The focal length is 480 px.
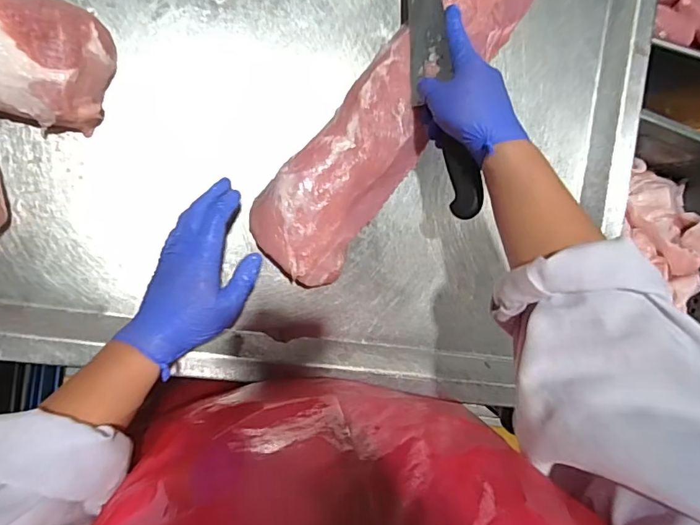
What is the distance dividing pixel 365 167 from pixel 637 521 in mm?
343

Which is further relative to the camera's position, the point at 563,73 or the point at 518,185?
the point at 563,73

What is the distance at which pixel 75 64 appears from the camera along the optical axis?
0.421 meters

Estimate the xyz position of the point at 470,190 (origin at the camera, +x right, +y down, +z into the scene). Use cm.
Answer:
(11.3, -7.0, 46.0)

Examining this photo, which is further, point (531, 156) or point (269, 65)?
point (269, 65)

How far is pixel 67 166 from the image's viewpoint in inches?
18.58

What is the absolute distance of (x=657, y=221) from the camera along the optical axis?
850 millimetres

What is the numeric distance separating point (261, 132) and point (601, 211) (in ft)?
1.354

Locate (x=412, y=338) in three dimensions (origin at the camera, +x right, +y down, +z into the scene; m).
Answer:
(0.070, 0.084, 0.571)

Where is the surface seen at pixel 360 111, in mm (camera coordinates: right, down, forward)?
(9, -157, 489)

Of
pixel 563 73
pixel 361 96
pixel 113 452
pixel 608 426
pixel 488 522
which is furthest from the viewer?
pixel 563 73

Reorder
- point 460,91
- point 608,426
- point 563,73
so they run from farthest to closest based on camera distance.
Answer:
point 563,73, point 460,91, point 608,426

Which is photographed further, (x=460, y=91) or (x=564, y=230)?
(x=460, y=91)

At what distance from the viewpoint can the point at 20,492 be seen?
0.326 meters

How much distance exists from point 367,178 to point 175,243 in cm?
20.1

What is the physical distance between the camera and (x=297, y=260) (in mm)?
484

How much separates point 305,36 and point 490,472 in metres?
0.447

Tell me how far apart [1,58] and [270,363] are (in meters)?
0.383

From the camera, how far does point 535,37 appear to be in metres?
0.566

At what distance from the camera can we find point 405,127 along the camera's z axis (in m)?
0.497

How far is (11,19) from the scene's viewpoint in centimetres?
40.1

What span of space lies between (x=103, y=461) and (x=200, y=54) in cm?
39.1

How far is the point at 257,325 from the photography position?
1.741 ft
